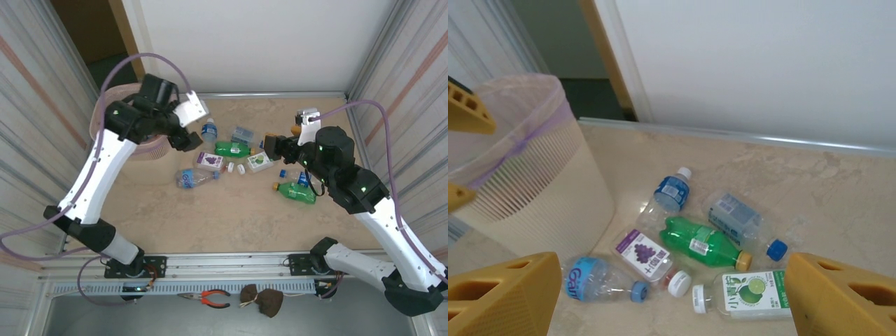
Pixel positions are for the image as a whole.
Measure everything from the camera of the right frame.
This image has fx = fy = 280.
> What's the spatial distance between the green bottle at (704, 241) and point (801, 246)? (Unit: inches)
Around 6.7 inches.
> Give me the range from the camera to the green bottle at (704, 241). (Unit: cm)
The green bottle at (704, 241) sits about 44.9 centimetres away.
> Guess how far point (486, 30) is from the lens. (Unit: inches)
Estimated at 28.1 inches.
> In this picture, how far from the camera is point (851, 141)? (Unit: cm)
Point (851, 141) sits about 65.5 centimetres away.
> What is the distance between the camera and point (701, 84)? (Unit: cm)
73.4 centimetres, roughly.
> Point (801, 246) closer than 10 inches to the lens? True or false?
False
